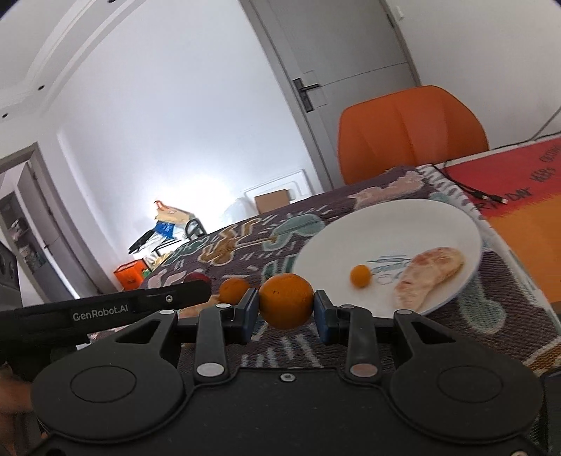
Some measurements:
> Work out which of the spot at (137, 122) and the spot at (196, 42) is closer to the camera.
It looks like the spot at (196, 42) is nearer.
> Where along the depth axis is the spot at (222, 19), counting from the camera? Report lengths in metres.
Looks like 1.3 meters.
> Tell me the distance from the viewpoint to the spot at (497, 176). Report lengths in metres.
Depth: 0.3 meters.
